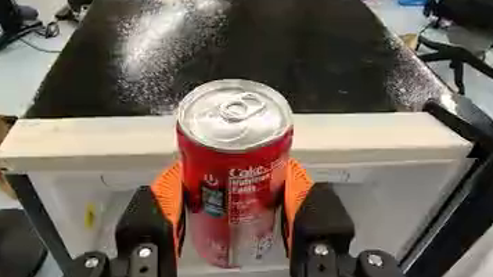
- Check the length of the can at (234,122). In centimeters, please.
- Approx. 10.9 centimeters
